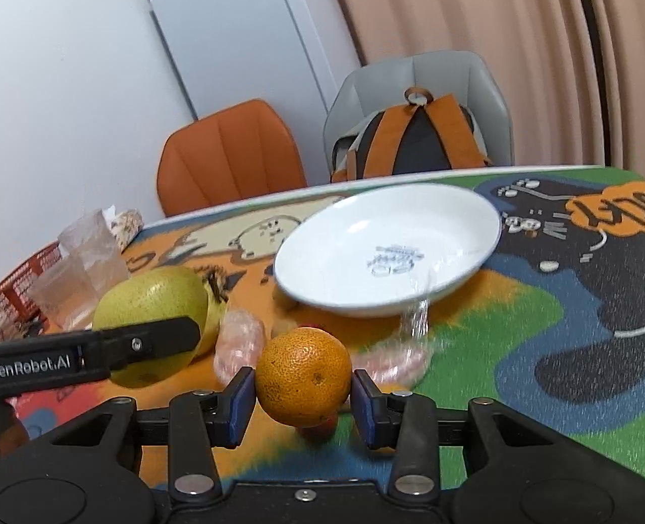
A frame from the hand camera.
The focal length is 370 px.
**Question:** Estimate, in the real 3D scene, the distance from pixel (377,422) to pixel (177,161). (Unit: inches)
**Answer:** roughly 48.2 in

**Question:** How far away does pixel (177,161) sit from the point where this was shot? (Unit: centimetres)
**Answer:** Roughly 114.8 cm.

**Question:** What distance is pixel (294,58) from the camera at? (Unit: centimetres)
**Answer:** It's about 105.2 cm away.

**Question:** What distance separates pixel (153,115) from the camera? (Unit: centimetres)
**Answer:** Roughly 111.8 cm from the viewpoint.

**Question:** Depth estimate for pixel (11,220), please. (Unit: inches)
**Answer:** Its depth is about 26.9 in.

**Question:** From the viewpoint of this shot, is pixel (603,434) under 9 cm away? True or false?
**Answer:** False

